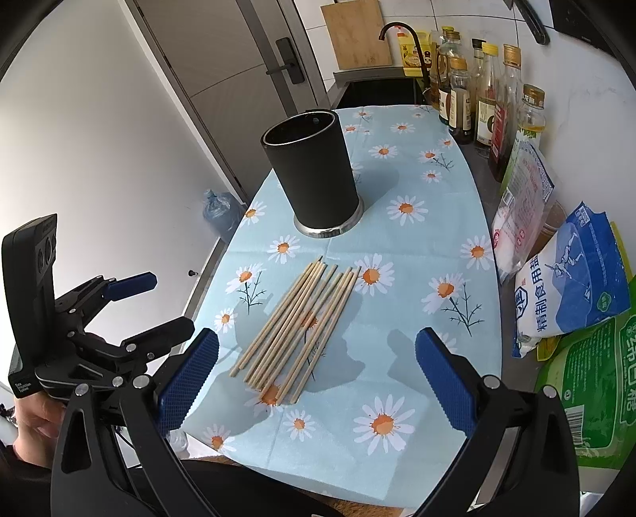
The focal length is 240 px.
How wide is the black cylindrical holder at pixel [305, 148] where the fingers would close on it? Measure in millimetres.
98 mm

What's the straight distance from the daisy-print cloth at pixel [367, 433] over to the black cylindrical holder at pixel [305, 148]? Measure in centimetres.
32.6 cm

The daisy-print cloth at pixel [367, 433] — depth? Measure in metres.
0.208 m

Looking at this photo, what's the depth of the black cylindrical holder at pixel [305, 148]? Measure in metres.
0.264 m

